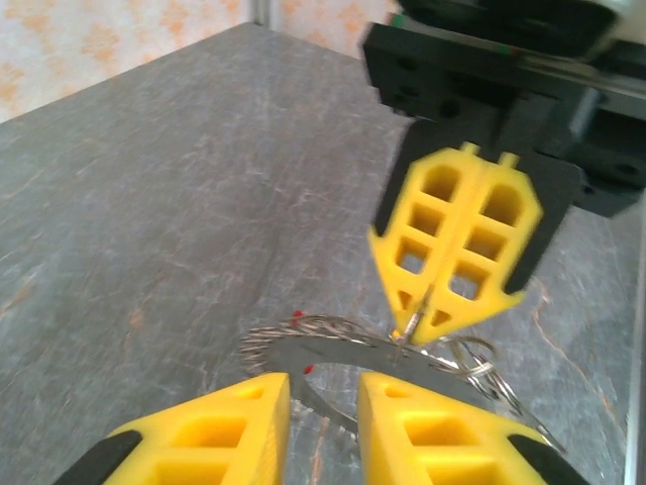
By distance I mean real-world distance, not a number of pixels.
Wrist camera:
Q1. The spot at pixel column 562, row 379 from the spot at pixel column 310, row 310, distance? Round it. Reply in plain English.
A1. Between the spot at pixel column 562, row 379 and the spot at pixel column 310, row 310, the distance is 21 cm.

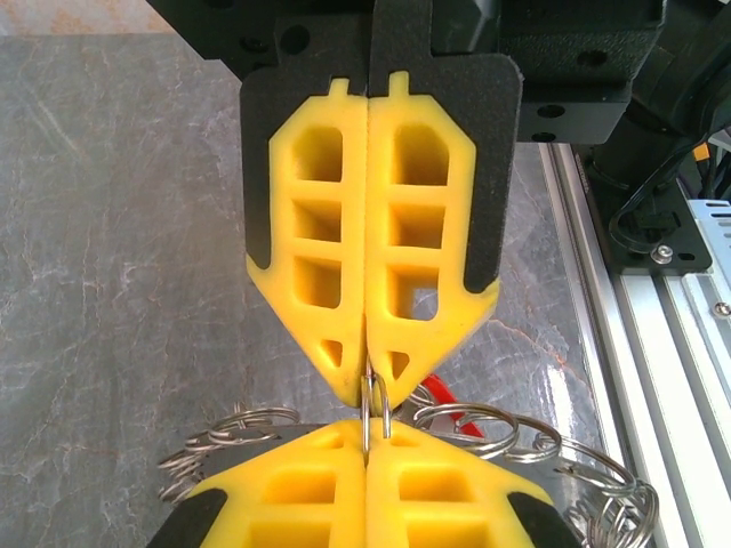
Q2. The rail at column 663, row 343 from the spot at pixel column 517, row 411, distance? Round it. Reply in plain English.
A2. Between the rail at column 663, row 343 and the spot at pixel column 517, row 411, the distance is 11 cm.

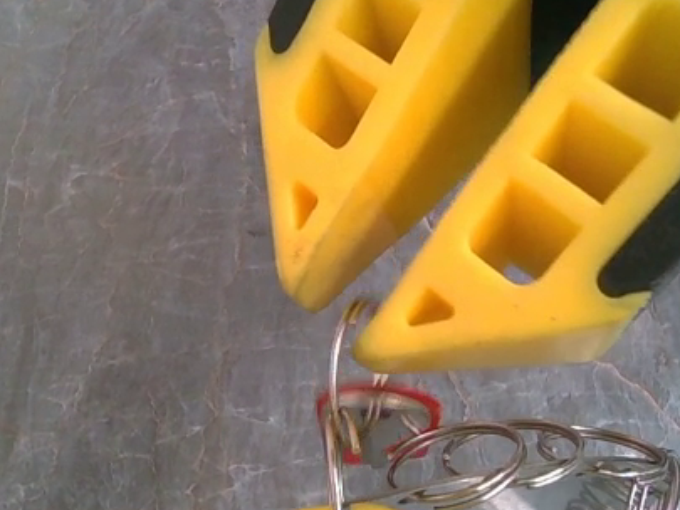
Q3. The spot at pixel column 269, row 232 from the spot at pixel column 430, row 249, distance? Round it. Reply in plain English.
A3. Between the spot at pixel column 269, row 232 and the spot at pixel column 430, row 249, the distance is 25 cm.

